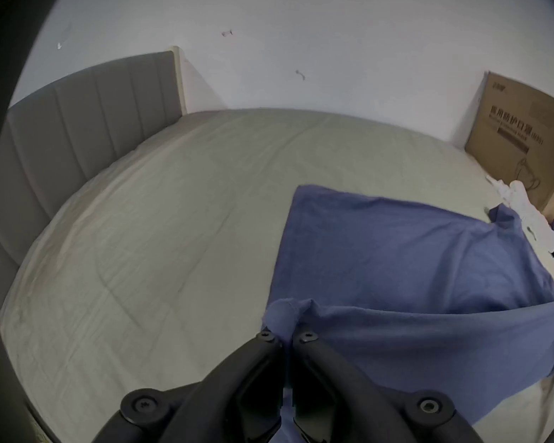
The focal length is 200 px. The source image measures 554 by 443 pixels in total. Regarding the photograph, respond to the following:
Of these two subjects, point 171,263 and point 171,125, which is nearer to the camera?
point 171,263

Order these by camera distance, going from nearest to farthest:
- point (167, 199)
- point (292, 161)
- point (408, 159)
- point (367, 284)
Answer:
1. point (367, 284)
2. point (167, 199)
3. point (292, 161)
4. point (408, 159)

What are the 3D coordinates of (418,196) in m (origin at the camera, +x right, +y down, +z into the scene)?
(0.282, -0.055, 0.337)

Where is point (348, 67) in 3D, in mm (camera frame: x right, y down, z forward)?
(295, -680, 677)

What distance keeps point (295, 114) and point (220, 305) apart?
78.4 centimetres

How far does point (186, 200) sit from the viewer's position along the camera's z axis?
0.323 m

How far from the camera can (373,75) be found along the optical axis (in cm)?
67.2

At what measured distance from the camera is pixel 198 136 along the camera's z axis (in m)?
0.572

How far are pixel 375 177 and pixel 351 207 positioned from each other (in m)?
0.135

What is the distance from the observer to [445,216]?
0.282m

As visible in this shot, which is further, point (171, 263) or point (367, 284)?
point (171, 263)

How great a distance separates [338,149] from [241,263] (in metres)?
0.399

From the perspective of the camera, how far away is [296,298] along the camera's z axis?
195 millimetres

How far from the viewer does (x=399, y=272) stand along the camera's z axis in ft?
0.695

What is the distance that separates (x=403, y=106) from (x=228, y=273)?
101.7cm

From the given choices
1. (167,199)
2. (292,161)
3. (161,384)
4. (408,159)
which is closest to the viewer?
(161,384)

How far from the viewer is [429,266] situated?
213 millimetres

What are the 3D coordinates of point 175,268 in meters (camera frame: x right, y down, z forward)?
(-0.125, 0.056, 0.223)

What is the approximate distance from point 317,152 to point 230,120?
425mm

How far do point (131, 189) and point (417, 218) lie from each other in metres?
0.556

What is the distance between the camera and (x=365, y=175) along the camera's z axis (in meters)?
0.384

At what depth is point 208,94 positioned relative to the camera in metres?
0.856

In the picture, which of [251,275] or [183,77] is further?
[183,77]
